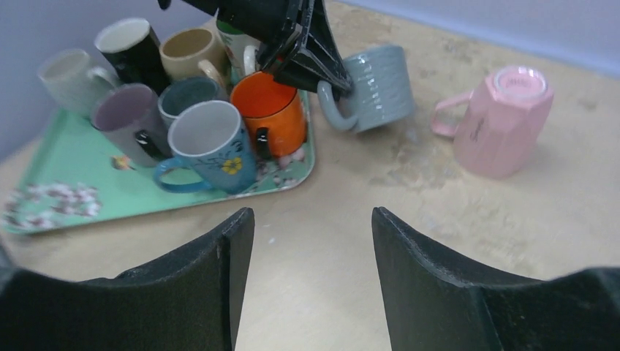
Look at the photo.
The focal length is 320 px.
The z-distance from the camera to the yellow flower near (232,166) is 0.358 metres.
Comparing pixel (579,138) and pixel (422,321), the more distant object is pixel (579,138).
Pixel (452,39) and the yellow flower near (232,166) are 0.438 metres apart.
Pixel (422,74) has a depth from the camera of 0.501 metres.
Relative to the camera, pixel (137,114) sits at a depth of 0.415 metres.
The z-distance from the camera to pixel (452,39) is 0.539 metres.
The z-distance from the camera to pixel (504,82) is 0.319 metres.
